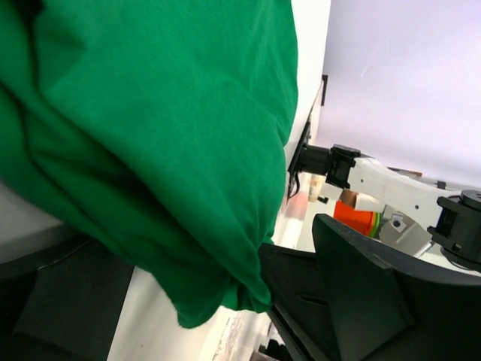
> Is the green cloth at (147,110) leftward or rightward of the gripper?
left
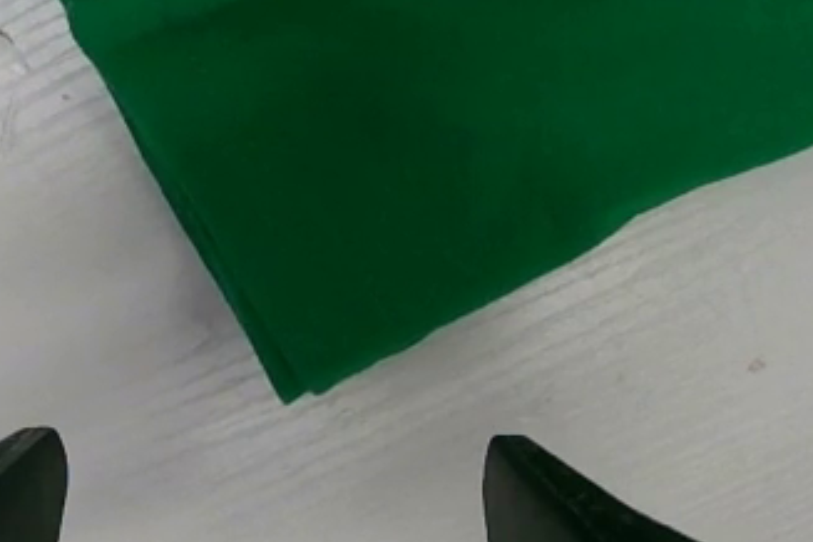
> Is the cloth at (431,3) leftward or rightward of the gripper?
right
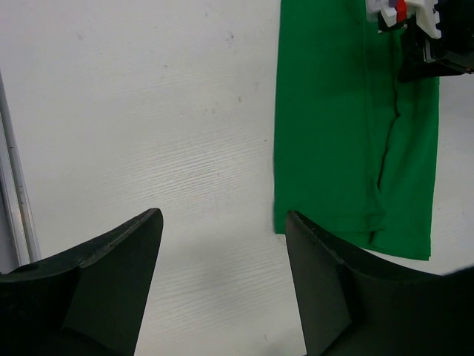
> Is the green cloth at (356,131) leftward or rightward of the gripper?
right
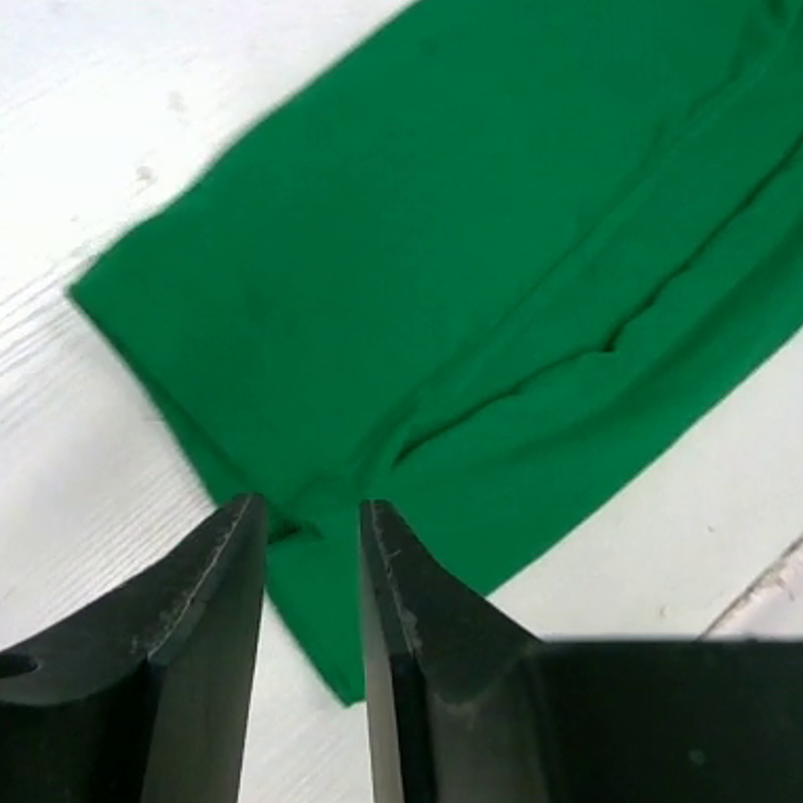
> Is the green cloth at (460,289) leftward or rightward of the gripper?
right
